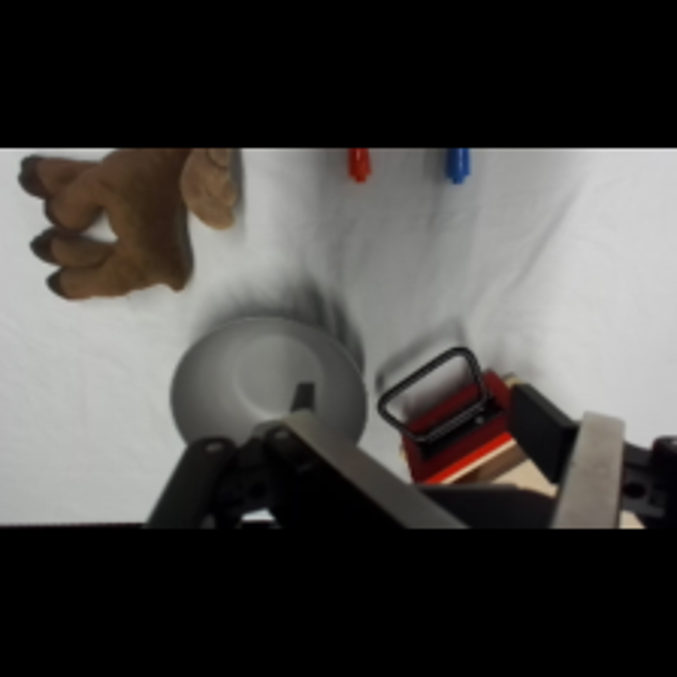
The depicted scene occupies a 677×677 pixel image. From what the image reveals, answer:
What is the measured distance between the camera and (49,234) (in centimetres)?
31.2

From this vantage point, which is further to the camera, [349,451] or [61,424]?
[61,424]

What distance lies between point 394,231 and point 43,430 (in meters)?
0.429

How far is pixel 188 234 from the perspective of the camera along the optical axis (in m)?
0.327

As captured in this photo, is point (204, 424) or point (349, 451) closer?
point (349, 451)

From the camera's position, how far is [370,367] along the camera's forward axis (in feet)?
1.253

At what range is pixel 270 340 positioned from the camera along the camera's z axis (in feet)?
1.198

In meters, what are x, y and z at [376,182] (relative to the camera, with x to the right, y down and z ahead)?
(0.031, -0.139, 0.315)

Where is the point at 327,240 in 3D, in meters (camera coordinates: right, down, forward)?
(-0.011, -0.094, 0.332)

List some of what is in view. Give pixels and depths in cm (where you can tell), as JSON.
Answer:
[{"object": "blue pen", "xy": [457, 164], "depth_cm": 29.3}, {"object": "grey bowl", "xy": [264, 379], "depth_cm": 38.1}, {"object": "red pen", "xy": [361, 161]}, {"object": "plush toy", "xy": [122, 219], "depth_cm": 28.8}]

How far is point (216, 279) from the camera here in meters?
0.343

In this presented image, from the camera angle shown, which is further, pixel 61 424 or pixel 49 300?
pixel 61 424

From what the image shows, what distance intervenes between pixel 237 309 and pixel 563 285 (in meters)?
0.317

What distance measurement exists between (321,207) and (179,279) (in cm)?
14.2

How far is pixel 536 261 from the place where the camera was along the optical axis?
1.131 feet

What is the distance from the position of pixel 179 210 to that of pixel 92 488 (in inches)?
13.68

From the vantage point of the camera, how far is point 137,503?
0.443 m

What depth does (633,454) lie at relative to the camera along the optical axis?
10.4cm
